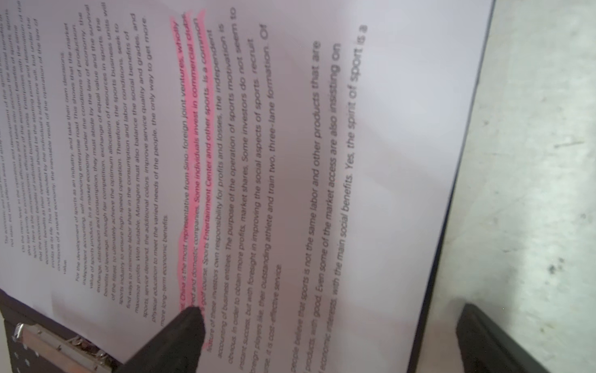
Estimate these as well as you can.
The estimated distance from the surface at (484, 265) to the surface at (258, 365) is 11.2 cm.
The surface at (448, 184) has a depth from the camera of 8.5 cm.
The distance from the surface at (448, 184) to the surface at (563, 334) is 5.7 cm.
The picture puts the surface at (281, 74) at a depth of 10.0 cm.
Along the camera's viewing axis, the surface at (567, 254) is 7.6 cm out.
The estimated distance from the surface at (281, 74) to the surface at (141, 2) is 7.4 cm.
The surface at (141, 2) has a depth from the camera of 12.1 cm.
